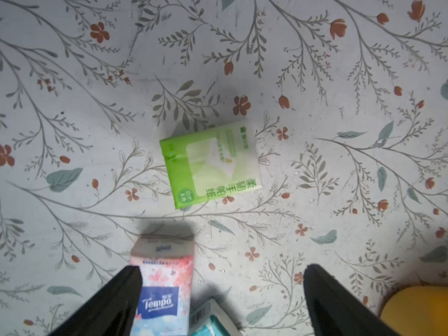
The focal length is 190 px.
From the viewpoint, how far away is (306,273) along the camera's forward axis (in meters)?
0.096

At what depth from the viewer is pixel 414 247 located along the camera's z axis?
0.208 meters

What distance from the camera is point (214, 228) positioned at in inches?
7.18

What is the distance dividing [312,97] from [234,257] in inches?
6.32

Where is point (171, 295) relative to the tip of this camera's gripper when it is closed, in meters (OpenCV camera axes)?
(-0.042, 0.049, 0.060)

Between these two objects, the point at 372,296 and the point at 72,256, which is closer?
the point at 72,256

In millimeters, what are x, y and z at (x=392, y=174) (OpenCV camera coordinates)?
(169, 6, 193)

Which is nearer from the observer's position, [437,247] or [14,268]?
[14,268]

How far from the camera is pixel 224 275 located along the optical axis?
0.625ft

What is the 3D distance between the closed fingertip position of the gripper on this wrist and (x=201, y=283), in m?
0.113

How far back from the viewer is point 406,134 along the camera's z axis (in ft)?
0.619

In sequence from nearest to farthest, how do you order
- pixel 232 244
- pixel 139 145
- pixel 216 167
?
pixel 216 167
pixel 139 145
pixel 232 244

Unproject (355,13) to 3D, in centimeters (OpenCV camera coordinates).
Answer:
(11.5, -12.7, 16.8)

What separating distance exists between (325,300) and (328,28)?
0.195 m

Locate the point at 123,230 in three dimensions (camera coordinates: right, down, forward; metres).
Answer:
(-0.095, 0.055, 0.175)

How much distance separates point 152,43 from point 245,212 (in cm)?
16.1

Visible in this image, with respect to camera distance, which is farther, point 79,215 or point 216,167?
point 79,215

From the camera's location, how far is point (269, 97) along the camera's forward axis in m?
0.170

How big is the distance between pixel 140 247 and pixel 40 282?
0.363 feet

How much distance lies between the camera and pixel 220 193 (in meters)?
0.148

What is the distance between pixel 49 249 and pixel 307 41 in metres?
0.294

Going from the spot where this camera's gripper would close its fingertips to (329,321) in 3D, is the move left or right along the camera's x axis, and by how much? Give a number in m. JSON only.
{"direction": "right", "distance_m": 0.046}

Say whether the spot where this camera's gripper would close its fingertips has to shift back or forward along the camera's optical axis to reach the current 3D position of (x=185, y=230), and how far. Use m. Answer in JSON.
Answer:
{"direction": "forward", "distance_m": 0.085}

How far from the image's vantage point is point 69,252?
17.3cm

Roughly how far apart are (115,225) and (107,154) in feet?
0.203

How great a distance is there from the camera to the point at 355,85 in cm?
17.7

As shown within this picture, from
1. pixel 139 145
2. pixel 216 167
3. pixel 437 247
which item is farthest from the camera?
pixel 437 247
